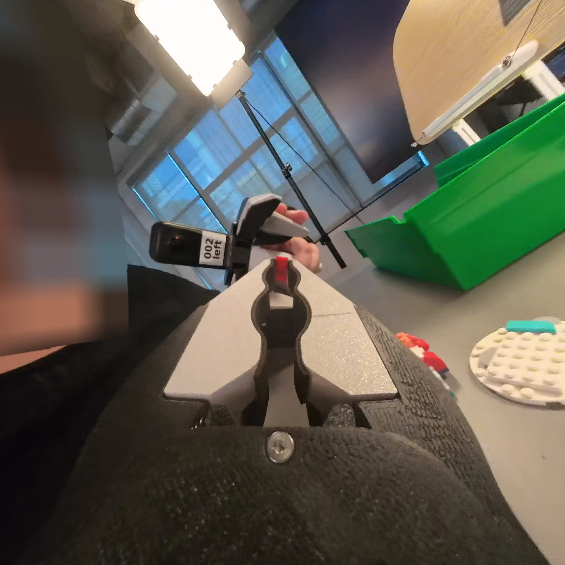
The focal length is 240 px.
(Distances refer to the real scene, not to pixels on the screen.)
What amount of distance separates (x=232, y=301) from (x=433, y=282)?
28.2 centimetres

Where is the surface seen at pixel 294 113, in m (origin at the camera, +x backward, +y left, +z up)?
(-2.651, -0.130, 1.891)

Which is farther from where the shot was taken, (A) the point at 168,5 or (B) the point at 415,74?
(A) the point at 168,5

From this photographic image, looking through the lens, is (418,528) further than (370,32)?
No

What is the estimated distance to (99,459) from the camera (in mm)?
52

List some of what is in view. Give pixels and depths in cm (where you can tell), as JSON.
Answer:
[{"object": "round white studded plate", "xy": [519, 363], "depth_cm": 13.6}, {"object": "small red brick", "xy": [281, 272]}]

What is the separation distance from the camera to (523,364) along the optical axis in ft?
0.441

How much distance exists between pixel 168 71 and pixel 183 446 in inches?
112.26

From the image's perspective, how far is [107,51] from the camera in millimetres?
1930

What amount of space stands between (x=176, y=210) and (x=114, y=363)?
11.095 ft

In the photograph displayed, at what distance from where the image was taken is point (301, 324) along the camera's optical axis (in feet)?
0.342

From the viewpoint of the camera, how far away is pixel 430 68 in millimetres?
436

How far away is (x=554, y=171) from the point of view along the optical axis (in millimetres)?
209

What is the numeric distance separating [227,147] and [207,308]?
331.9cm

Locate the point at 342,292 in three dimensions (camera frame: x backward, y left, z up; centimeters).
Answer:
(-49.2, -12.6, -2.2)

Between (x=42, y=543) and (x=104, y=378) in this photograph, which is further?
(x=104, y=378)

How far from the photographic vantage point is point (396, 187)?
2590 mm

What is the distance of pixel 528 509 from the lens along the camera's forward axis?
93 mm
